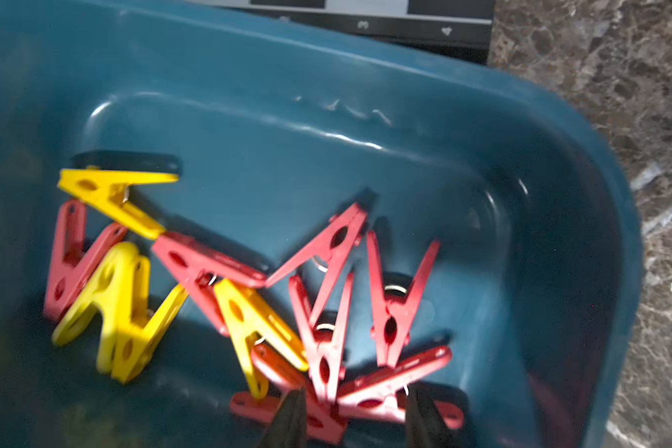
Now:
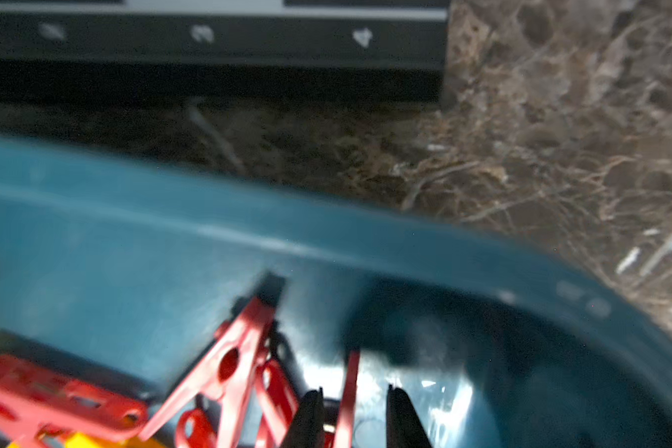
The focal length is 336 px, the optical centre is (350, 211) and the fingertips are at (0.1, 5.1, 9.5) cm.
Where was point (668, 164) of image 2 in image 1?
[629, 131]
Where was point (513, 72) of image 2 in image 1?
[528, 69]
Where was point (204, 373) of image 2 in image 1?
[319, 242]
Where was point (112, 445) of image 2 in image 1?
[246, 289]
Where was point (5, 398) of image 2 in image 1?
[182, 251]
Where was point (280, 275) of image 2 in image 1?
[374, 191]
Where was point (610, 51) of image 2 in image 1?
[588, 59]
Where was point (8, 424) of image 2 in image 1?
[180, 270]
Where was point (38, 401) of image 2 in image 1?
[203, 254]
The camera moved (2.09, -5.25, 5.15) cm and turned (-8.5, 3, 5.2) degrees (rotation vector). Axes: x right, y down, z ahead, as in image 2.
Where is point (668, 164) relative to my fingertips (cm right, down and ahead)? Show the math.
Match in image 1: (629, 131)
Lens distortion: small
Without the rotation = (629, 131) rotated by (8.5, -3, -5.2) degrees = (603, 56)
Disparity in y = 56 - 164 = -108 px
Pixels from centre = 56 - 211 = -155 px
Depth = (focal length · move down - pixels from centre · move ahead) / disparity = (336 · (-5.25) - (-155) · 5.15) / (-108) = (-1764 - (-798.25)) / (-108) = -965.75 / (-108) = 8.9 cm
Right of the camera = (x - centre x) · depth / focal length = (668 - 350) · 8.9 / 336 = 8.4 cm
Down from the camera = (y - centre y) · depth / focal length = (164 - 211) · 8.9 / 336 = -1.2 cm
Offset = (right, down, depth) - fingertips = (8.4, -1.2, 8.9) - (0.1, 5.1, 9.5) = (8.3, -6.3, -0.6) cm
Between the fingers? no
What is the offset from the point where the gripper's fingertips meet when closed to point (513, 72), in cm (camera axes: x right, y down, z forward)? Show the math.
Match in image 1: (528, 69)
Lens distortion: small, but non-square pixels can throw off triangulation
Estimated depth ≈ 9.2 cm
Right of the camera ≈ 4.5 cm
Down from the camera ≈ -3.5 cm
Offset = (right, down, depth) - fingertips = (4.5, -3.5, 9.2) - (0.1, 5.1, 9.5) = (4.4, -8.6, -0.3) cm
Between the fingers? no
